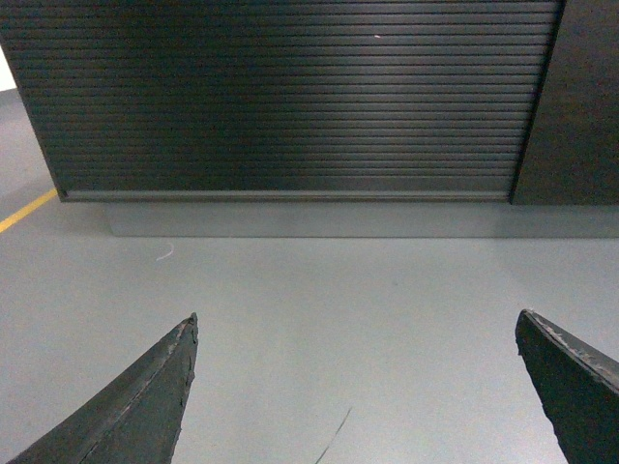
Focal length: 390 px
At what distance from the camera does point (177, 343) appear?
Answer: 8.7 cm
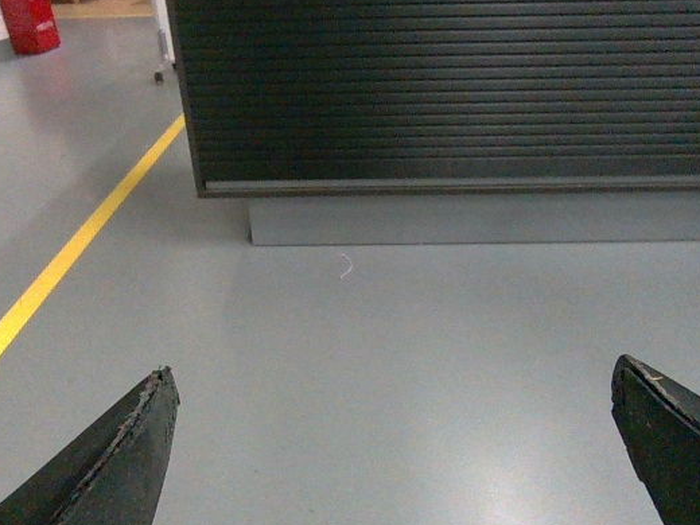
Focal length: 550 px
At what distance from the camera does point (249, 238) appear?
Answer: 131.9 cm
